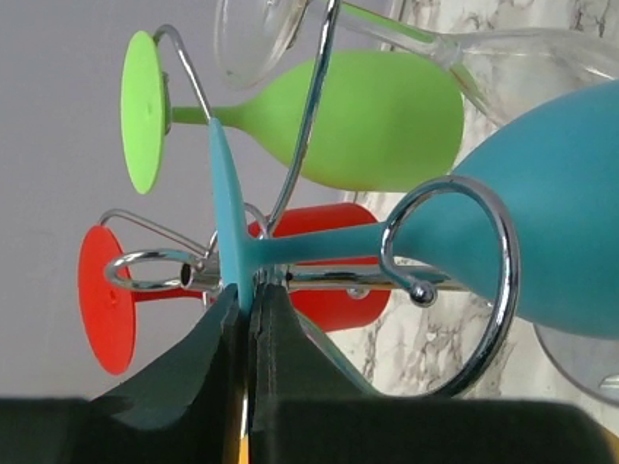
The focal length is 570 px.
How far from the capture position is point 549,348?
17.26 inches

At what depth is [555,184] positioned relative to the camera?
138mm

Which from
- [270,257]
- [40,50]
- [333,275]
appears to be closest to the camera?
[270,257]

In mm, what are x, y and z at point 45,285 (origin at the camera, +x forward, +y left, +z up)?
(526, 248, -50)

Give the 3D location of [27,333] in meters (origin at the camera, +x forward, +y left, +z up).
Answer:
(0.528, 0.268, -0.096)

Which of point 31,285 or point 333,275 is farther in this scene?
point 31,285

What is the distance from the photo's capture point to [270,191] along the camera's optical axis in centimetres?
63.0

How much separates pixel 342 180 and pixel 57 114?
31.1 centimetres

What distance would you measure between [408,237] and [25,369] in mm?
503

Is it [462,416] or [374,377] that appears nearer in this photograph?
[462,416]

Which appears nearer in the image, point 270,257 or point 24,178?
point 270,257

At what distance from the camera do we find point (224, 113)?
0.283m

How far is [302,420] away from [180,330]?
1.999ft

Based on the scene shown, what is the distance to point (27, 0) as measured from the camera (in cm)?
45.4

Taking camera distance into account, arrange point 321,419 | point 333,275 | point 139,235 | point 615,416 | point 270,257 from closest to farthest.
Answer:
1. point 321,419
2. point 270,257
3. point 333,275
4. point 615,416
5. point 139,235

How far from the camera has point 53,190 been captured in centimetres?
50.6

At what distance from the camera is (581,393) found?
0.433m

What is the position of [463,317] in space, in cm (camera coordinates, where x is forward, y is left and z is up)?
(52.3, -13.8, -7.7)

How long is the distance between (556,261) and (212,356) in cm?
8.9

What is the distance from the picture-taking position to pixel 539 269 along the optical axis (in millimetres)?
141

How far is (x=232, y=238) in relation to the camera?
0.145 m

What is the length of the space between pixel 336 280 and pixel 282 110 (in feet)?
0.355

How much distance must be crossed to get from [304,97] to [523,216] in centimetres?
17.0
